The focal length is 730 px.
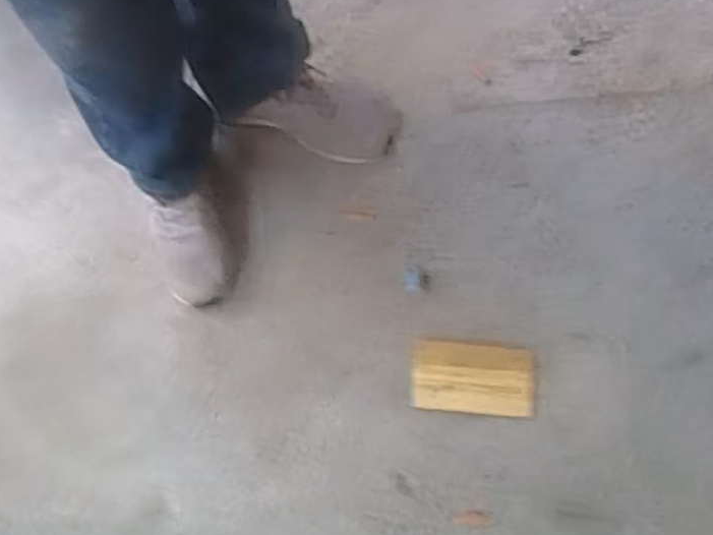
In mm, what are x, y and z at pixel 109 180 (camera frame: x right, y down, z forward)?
(-322, -113, 936)

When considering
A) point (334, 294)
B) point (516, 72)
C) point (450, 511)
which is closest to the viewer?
point (450, 511)

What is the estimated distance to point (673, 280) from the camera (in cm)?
93.7

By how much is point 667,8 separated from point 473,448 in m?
0.698

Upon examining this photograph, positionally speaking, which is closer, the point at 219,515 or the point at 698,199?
the point at 219,515

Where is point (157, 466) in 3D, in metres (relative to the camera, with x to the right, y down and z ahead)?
(-0.235, 0.234, 0.853)

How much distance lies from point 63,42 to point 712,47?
2.891ft

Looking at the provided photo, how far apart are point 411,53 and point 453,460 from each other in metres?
0.580

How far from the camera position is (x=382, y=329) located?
0.911 m

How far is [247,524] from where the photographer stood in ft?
2.732

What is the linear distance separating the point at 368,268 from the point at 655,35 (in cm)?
54.4

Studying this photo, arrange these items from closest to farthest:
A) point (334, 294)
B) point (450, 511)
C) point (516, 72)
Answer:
1. point (450, 511)
2. point (334, 294)
3. point (516, 72)

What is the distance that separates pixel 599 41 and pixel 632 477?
602mm

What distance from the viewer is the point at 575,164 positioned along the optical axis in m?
0.986

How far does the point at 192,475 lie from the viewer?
85.0 cm

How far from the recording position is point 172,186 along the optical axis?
0.884 m

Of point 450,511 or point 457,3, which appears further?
point 457,3

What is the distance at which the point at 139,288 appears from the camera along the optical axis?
911 millimetres

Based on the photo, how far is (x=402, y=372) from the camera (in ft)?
2.937

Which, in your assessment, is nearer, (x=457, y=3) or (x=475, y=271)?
(x=475, y=271)

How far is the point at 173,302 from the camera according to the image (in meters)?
0.906

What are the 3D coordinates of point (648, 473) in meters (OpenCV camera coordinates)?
(0.333, 0.236, 0.847)

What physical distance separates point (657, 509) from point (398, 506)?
0.291 meters
